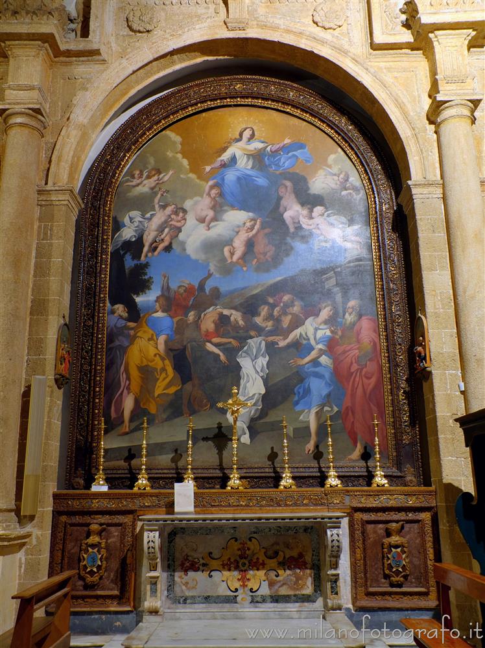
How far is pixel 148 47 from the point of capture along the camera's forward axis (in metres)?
7.73

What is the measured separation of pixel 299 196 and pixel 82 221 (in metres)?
2.68

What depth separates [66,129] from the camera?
7.35m

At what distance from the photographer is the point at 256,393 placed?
23.0 ft

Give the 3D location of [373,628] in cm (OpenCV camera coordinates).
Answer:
(125, 291, 592)

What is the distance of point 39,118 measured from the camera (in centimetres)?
712

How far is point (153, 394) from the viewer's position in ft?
23.1

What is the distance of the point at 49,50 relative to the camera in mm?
7422

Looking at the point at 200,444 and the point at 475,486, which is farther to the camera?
the point at 200,444

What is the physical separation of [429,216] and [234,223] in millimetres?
2297

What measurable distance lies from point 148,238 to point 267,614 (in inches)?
174

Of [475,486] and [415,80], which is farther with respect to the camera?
[415,80]

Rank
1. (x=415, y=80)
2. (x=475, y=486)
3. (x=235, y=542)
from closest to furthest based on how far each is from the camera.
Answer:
(x=475, y=486) → (x=235, y=542) → (x=415, y=80)

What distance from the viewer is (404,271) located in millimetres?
7246

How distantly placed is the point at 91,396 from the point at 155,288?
4.87ft

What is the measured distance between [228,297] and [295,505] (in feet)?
8.22

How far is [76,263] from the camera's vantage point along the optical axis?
739 cm

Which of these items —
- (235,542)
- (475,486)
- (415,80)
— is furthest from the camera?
(415,80)

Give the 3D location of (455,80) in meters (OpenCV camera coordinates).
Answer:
(2.40, -2.75, 6.95)

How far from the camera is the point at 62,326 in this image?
6754 millimetres

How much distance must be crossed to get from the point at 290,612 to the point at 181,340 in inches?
122

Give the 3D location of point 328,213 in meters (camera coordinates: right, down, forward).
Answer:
(1.05, -1.35, 7.57)
